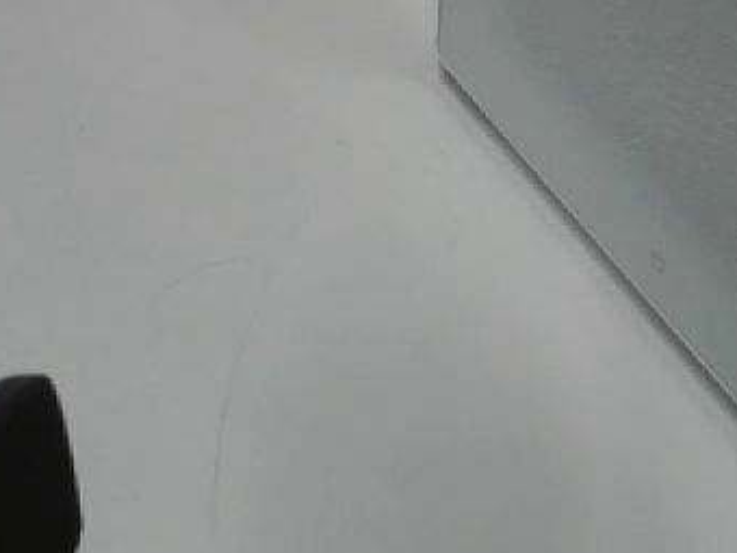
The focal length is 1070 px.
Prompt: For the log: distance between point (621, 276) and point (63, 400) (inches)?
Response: Approx. 9.3 inches.

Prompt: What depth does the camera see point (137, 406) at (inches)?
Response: Approx. 17.1 inches.

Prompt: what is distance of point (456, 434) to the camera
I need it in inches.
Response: Approx. 16.7 inches.

